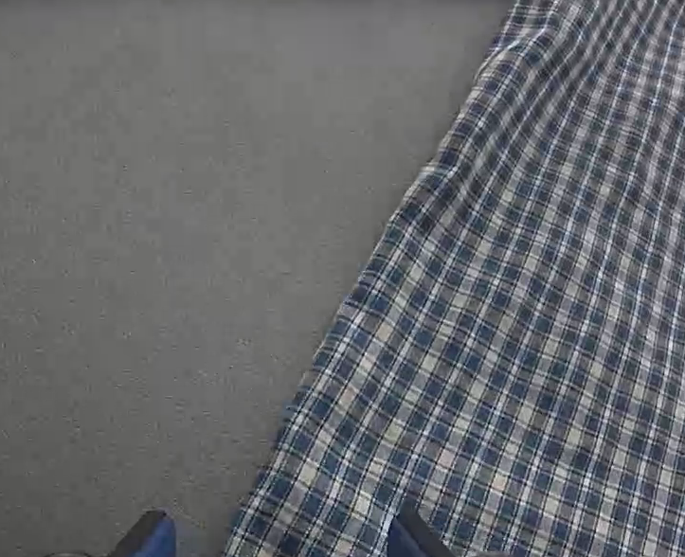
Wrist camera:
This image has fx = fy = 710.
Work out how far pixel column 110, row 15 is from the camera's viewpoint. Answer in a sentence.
The camera is 11.6 inches from pixel column 110, row 15.
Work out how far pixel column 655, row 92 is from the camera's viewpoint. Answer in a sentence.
The camera is 11.8 inches from pixel column 655, row 92.
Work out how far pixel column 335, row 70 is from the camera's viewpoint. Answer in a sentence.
The camera is 11.3 inches from pixel column 335, row 70.
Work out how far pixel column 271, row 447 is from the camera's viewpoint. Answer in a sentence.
The camera is 8.1 inches from pixel column 271, row 447.
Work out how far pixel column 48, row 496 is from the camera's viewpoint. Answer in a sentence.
The camera is 7.4 inches from pixel column 48, row 496.
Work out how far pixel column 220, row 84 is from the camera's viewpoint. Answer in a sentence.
The camera is 10.9 inches from pixel column 220, row 84.
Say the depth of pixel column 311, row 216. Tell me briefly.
Approximately 9.8 inches.
